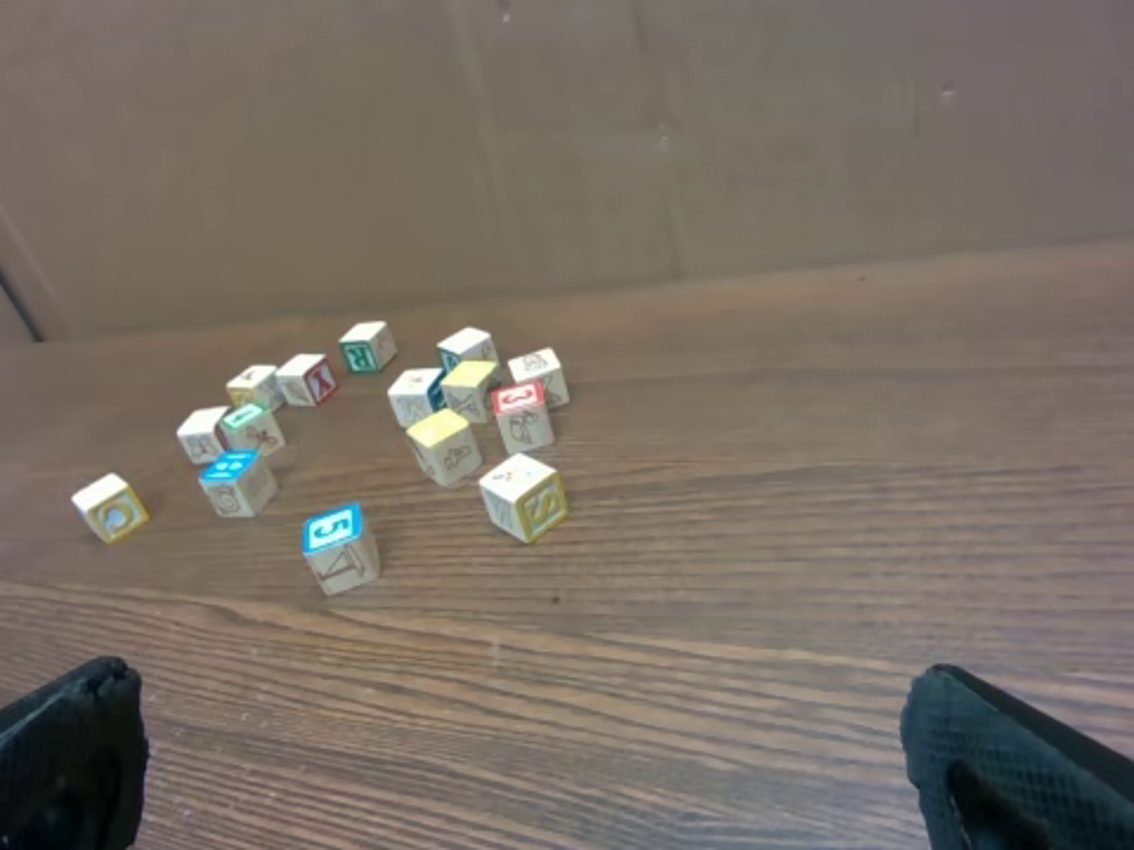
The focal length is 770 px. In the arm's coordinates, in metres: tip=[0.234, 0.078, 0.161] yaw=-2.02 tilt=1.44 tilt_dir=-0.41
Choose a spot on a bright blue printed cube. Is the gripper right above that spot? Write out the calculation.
Bright blue printed cube: pixel (341, 551)
Going straight down, the gripper lands: below the image
Gap right in the image ≈ -0.145 m
Gap up in the image ≈ 0.231 m
Image right, in the arm's axes = (cos(yaw), sin(yaw)) = (cos(-2.02), sin(-2.02)) = (-0.434, -0.901)
Image up, in the arm's axes = (-sin(yaw), cos(yaw)) = (0.901, -0.434)
Move = gap right × image right + gap up × image up = -0.145 × (-0.434, -0.901) + 0.231 × (0.901, -0.434) = (0.271, 0.030) m
New position = tip + move = (0.234, 0.078) + (0.271, 0.030) = (0.505, 0.108) m
Distance to move = √(0.271² + 0.030²) = 0.273 m
Lined up (within 0.02 m)? 0.273 ≥ 0.02, so no
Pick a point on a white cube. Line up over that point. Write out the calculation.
White cube: pixel (518, 485)
Going straight down, the gripper lands: below the image
Gap right in the image ≈ -0.051 m
Gap up in the image ≈ 0.250 m
Image right, in the arm's axes = (cos(yaw), sin(yaw)) = (cos(-2.02), sin(-2.02)) = (-0.434, -0.901)
Image up, in the arm's axes = (-sin(yaw), cos(yaw)) = (0.901, -0.434)
Move = gap right × image right + gap up × image up = -0.051 × (-0.434, -0.901) + 0.250 × (0.901, -0.434) = (0.247, -0.063) m
New position = tip + move = (0.234, 0.078) + (0.247, -0.063) = (0.481, 0.015) m
Distance to move = √(0.247² + (-0.063)²) = 0.255 m
Lined up before moving (within 0.02 m)? 0.255 ≥ 0.02, so no
